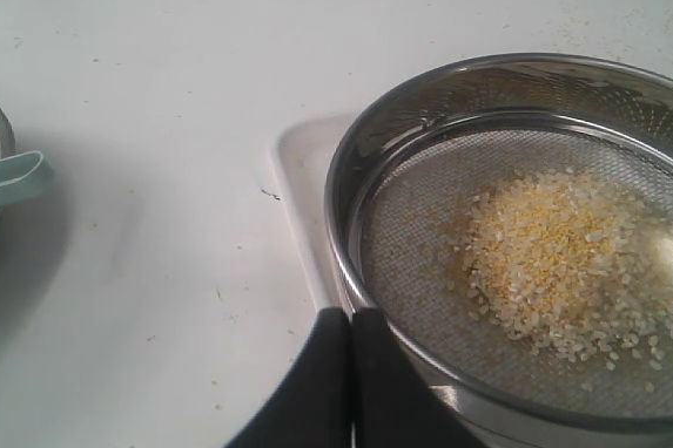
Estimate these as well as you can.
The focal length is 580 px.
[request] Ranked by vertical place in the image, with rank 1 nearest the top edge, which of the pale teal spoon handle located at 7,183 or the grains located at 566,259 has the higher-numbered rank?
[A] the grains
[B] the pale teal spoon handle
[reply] [A] the grains
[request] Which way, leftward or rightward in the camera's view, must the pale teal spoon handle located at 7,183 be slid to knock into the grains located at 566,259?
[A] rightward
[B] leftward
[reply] [A] rightward
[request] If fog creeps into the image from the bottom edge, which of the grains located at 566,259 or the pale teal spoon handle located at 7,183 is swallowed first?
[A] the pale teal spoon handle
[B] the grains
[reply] [B] the grains
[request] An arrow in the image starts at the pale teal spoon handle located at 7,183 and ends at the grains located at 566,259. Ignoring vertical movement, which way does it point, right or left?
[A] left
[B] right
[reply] [B] right
